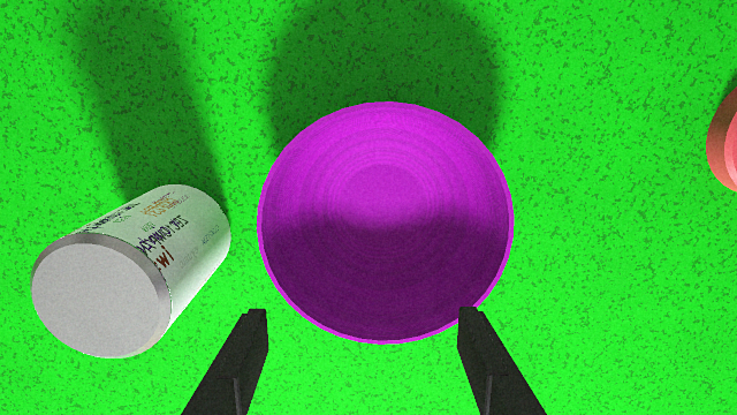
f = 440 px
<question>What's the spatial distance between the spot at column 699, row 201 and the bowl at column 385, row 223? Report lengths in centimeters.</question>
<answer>23.1 centimetres.</answer>
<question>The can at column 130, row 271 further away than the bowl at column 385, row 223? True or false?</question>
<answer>False.</answer>
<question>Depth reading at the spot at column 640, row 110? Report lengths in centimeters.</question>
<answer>30.2 centimetres.</answer>
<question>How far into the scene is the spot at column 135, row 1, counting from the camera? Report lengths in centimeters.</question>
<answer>28.6 centimetres.</answer>
